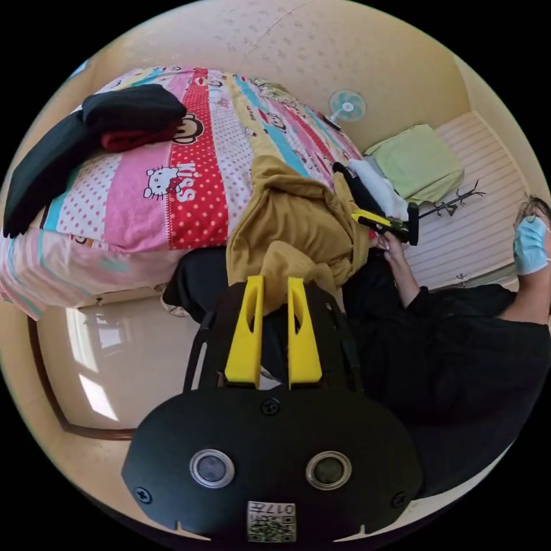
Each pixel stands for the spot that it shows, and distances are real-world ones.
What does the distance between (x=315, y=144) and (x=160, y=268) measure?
102.1 centimetres

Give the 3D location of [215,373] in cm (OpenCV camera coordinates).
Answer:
(-2.7, 4.0, 6.1)

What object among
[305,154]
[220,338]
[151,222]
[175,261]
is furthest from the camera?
[305,154]

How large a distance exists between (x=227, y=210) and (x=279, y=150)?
42.0 cm

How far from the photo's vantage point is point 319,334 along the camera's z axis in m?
0.079

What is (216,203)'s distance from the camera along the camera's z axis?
29.7 centimetres

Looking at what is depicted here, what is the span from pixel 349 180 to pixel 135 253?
889 millimetres

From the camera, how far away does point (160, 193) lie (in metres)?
0.234

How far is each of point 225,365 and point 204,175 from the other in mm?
377

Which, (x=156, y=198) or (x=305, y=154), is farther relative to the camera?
(x=305, y=154)

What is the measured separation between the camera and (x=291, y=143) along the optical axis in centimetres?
59.2

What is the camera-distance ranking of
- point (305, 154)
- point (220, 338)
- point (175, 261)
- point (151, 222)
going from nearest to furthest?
point (220, 338)
point (151, 222)
point (175, 261)
point (305, 154)

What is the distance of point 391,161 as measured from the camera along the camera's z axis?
1.642 meters

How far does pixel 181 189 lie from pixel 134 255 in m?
0.156

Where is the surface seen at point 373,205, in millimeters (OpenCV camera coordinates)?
(460, -360, 639)

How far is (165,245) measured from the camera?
0.839ft

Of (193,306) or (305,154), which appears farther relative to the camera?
(305,154)

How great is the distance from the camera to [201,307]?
0.319 meters

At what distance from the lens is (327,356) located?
69 mm

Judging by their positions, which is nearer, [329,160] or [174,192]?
[174,192]

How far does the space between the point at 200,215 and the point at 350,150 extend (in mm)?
1642

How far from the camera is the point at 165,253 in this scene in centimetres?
27.1

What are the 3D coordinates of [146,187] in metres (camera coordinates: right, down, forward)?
(-0.253, -0.182, 0.218)
